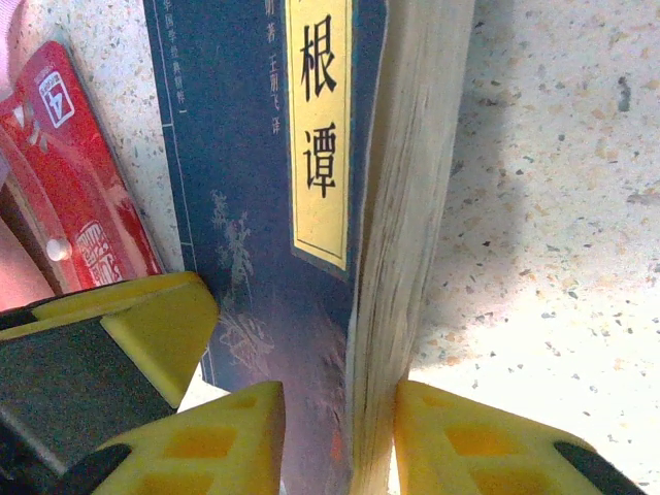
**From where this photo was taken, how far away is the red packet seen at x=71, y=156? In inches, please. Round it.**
The red packet seen at x=71, y=156 has a depth from the camera of 8 inches.

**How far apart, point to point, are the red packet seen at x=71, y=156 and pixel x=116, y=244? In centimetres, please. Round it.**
Straight-line distance, the red packet seen at x=71, y=156 to pixel x=116, y=244: 5 centimetres.

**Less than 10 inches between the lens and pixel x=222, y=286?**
yes

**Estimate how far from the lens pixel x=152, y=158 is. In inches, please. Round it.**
Pixel x=152, y=158 is at a depth of 7 inches.

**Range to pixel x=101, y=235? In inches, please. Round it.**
From the lens, pixel x=101, y=235 is about 8 inches away.

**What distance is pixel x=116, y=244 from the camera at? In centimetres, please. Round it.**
The camera is separated from pixel x=116, y=244 by 20 centimetres.

